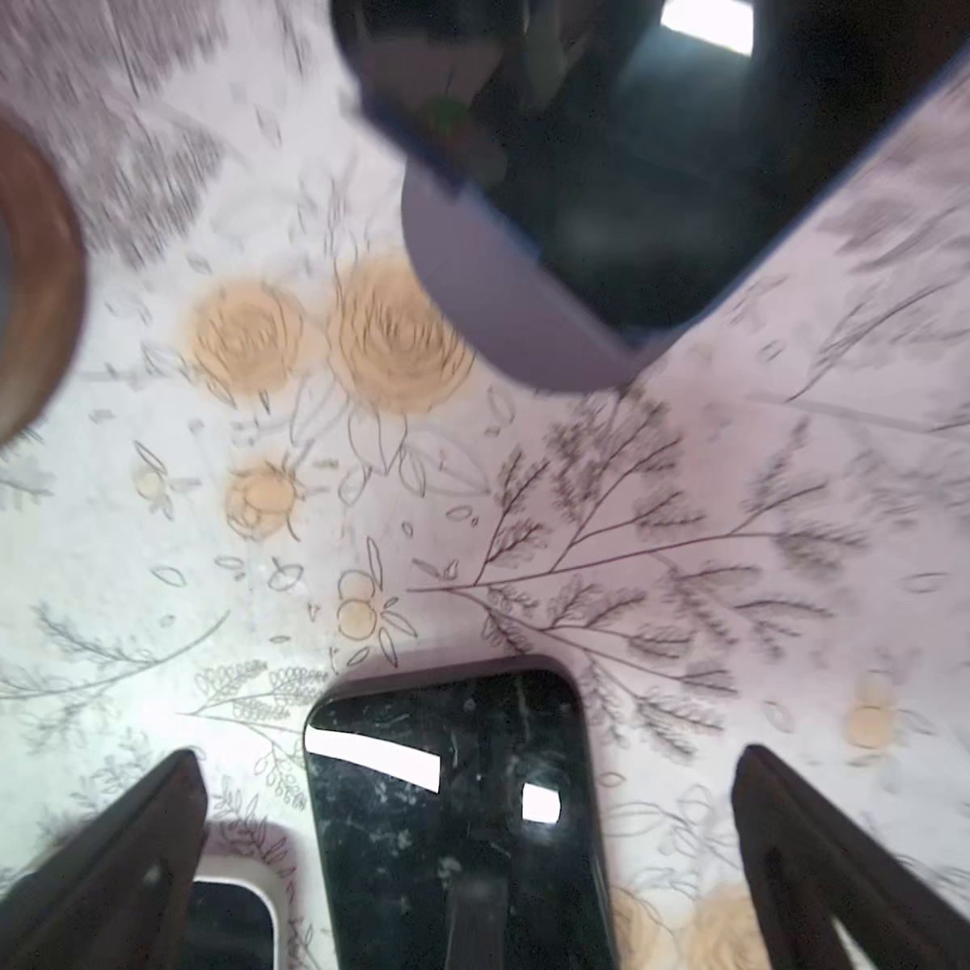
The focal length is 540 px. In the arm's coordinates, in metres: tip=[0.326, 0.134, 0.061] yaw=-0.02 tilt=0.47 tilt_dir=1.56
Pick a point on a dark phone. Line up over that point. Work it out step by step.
Dark phone: pixel (458, 823)
Going straight down, the gripper lands at: (464, 687)
Error right in the image ≈ -0.001 m
Error up in the image ≈ -0.033 m
Image right, in the arm's axes = (cos(yaw), sin(yaw)) = (cos(-0.02), sin(-0.02)) = (1.000, -0.020)
Image up, in the arm's axes = (-sin(yaw), cos(yaw)) = (0.020, 1.000)
Move = error right × image right + error up × image up = -0.001 × (1.000, -0.020) + (-0.033) × (0.020, 1.000) = (-0.002, -0.033) m
New position = tip + move = (0.326, 0.134) + (-0.002, -0.033) = (0.324, 0.101) m
Length of the move = √((-0.002)² + (-0.033)²) = 0.033 m
Already lined up (within 0.02 m)? 0.033 ≥ 0.02, so no
